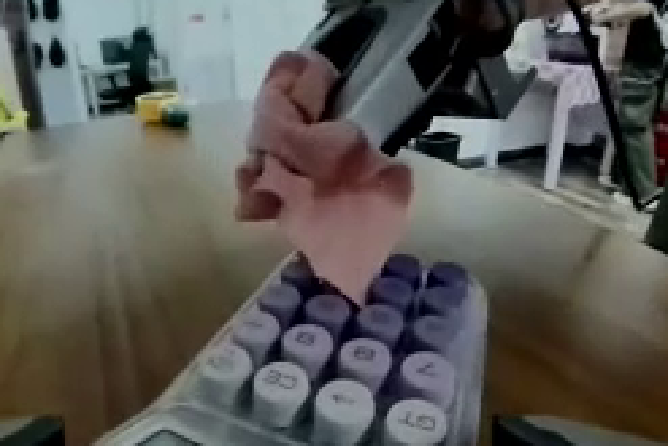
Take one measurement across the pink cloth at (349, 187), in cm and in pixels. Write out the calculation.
Physical size ~ 7.2 cm
Edges: (255, 118), (403, 227)
Apparent size = sqrt((403 - 255)**2 + (227 - 118)**2) = 184 px
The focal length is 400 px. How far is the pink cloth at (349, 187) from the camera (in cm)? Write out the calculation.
Depth = focal length * physical size / apparent size = 400 * 7.2 / 184 = 15.7 cm
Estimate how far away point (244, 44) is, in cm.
253.3
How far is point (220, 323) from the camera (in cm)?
19.0
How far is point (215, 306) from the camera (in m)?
0.203
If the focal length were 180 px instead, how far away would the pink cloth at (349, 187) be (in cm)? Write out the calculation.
Depth = focal length * physical size / apparent size = 180 * 7.2 / 184 = 7.0 cm
